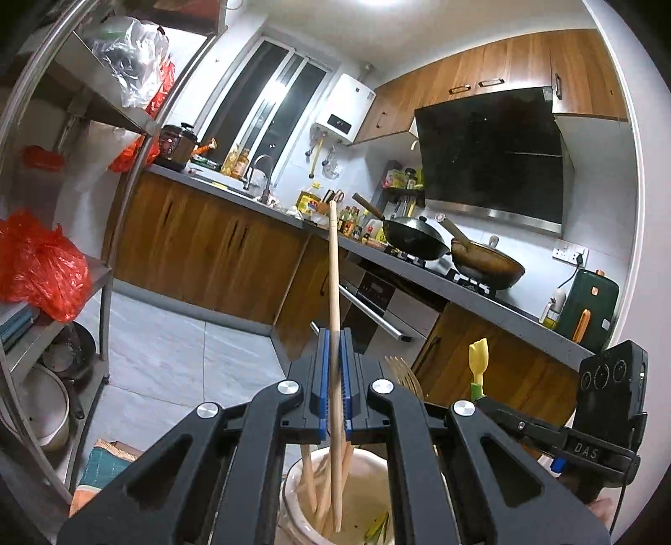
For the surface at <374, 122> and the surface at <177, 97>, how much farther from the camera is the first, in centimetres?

It's 118.9 cm farther away.

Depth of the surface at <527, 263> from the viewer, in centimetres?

The surface at <527, 263> sits about 90.7 cm away.

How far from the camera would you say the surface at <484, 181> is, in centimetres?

104.9 cm from the camera.

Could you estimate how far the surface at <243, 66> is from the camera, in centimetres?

I'd say 154.8 cm.

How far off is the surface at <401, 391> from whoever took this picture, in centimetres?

I'd estimate 7.6 cm.

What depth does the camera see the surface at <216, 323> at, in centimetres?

About 147.9 cm from the camera.

